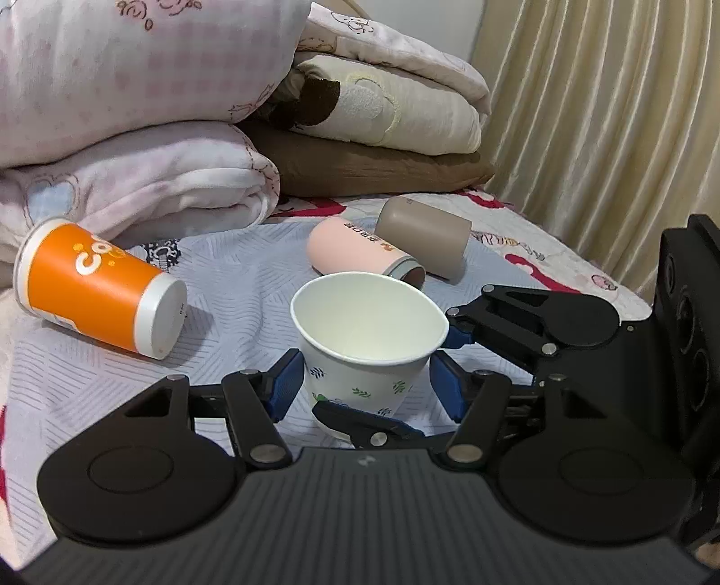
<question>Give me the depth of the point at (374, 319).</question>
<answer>17.6 cm</answer>
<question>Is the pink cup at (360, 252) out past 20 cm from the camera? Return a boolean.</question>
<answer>true</answer>
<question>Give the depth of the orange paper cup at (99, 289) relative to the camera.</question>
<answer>17.1 cm</answer>
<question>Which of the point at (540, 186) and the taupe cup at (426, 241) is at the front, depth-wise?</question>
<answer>the taupe cup at (426, 241)</answer>
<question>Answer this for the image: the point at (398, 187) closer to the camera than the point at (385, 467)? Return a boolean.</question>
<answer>false</answer>
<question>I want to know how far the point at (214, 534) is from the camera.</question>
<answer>3.7 cm</answer>
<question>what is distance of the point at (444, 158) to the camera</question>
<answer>74.9 cm</answer>
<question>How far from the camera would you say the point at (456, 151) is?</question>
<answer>74.5 cm</answer>
